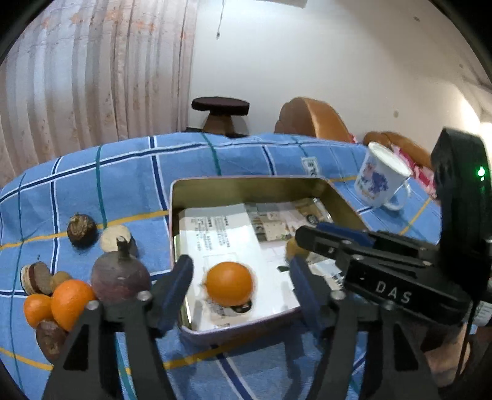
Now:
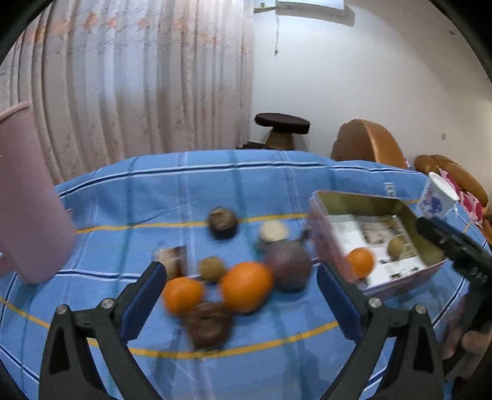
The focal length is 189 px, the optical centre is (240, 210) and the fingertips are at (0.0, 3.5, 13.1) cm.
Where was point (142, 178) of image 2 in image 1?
[26, 192]
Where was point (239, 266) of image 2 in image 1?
[63, 286]
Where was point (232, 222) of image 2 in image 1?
[85, 230]
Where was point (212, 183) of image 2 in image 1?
[74, 188]
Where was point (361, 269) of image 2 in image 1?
[224, 293]
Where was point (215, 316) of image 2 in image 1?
[51, 334]
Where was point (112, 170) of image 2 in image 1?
[10, 187]
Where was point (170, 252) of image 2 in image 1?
[28, 269]
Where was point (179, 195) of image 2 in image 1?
[51, 205]
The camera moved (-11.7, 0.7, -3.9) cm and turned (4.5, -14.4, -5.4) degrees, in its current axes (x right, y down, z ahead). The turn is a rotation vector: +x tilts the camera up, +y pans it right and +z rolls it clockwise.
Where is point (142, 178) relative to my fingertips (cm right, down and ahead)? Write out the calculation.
Same point in image 1: (26, 192)
Lens distortion: too large to triangulate
Depth ≈ 23.9 cm
Right of the camera ≈ -13.9 cm
Down from the camera ≈ -4.5 cm
Offset = (right, down, depth) - fingertips = (-13.9, -4.5, 23.9) - (0.0, 3.5, 13.1) = (-13.9, -8.0, 10.8) cm
Between the fingers? no
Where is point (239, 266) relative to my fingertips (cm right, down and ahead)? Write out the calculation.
Same point in image 1: (63, 286)
Lens distortion: too large to triangulate
Depth ≈ 15.0 cm
Right of the camera ≈ -0.1 cm
Down from the camera ≈ 4.6 cm
Offset = (right, down, depth) - fingertips = (-0.1, 4.6, 15.0) - (0.0, 3.5, 13.1) = (-0.1, 1.1, 1.9) cm
Between the fingers? no
